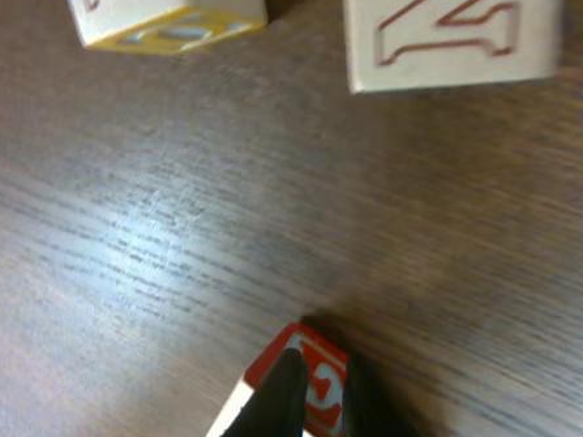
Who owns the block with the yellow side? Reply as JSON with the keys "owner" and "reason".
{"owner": null, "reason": "can't tell who owns it from a photo"}
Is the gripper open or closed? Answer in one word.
Open
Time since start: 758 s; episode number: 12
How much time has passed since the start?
758 seconds
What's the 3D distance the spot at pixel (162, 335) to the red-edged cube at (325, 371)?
71 millimeters
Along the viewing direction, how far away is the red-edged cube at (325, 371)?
111 millimeters
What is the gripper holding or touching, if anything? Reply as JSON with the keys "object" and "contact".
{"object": "red and white block at the fingertips", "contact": "unclear from this view"}
